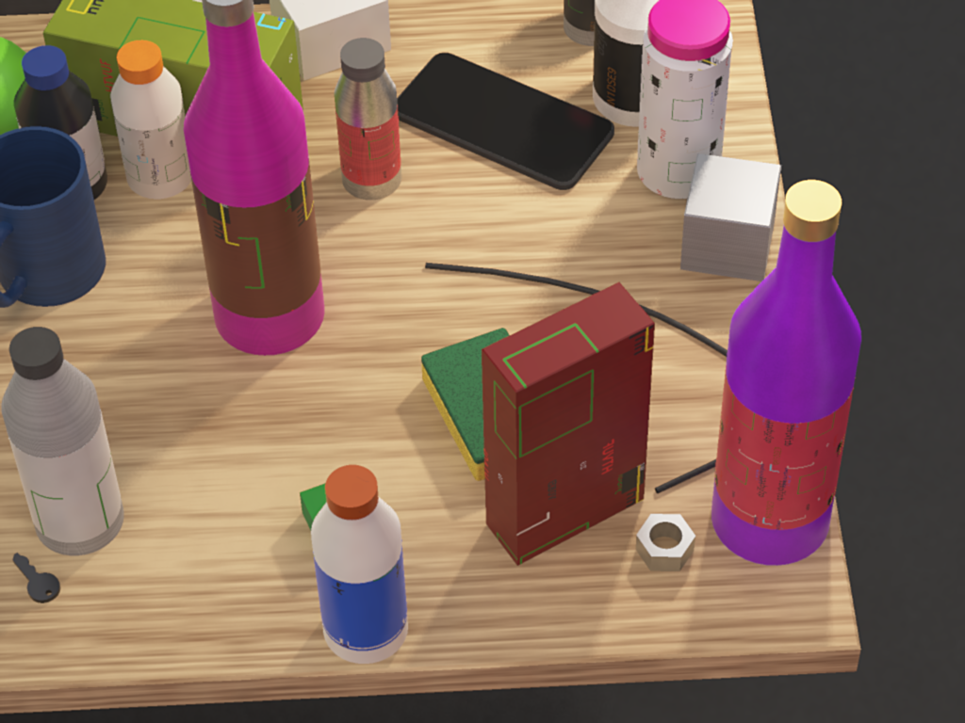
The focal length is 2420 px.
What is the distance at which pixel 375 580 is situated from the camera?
141.7cm

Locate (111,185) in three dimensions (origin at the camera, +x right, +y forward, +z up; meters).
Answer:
(-0.266, 1.736, 0.126)

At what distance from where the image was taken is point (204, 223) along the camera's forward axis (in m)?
1.555

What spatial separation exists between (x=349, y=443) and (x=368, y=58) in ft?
0.863

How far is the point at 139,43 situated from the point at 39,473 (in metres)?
0.343

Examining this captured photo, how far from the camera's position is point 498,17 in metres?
1.836

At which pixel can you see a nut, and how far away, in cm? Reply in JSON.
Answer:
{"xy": [668, 529], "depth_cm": 153.3}

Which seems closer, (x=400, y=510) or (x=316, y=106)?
(x=400, y=510)

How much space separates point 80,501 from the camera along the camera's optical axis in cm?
149.5

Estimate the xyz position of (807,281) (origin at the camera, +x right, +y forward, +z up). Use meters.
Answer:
(0.180, 1.342, 0.045)

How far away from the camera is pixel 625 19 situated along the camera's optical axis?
1.687 m

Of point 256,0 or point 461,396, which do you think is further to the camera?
point 256,0

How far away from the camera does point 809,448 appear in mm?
1430

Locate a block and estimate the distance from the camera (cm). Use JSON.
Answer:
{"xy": [729, 216], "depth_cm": 163.0}

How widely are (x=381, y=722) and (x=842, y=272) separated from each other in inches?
31.32

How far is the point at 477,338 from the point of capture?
5.282 ft

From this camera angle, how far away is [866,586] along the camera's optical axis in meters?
2.567

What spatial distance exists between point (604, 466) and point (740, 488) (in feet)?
0.281

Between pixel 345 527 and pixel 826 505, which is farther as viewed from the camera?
pixel 826 505
